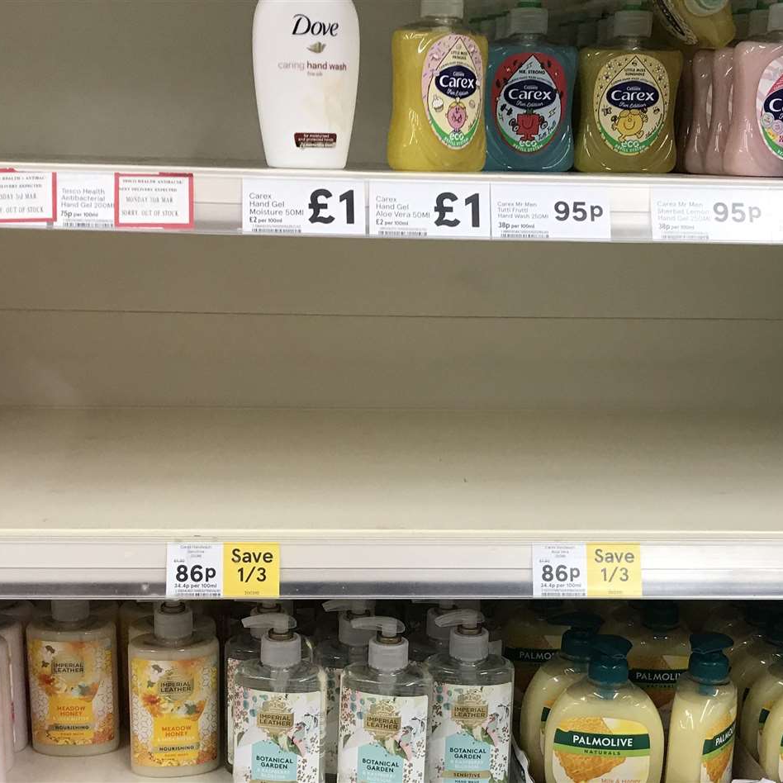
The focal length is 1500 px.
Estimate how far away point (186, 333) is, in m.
1.265
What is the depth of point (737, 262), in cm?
127.7
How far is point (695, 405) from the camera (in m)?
1.310
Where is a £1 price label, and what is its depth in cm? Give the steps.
Location: (304, 206)
Edge pixels: (243, 205), (367, 208)
Apparent size = √((367 − 243)² + (208 − 205)²) = 124 px
Physical size ≈ 7.4 cm
Distance from the camera = focal length × physical size / apparent size = 1500 × 7.4 / 124 = 89.5 cm
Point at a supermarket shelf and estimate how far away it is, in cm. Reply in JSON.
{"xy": [448, 493], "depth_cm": 103.5}
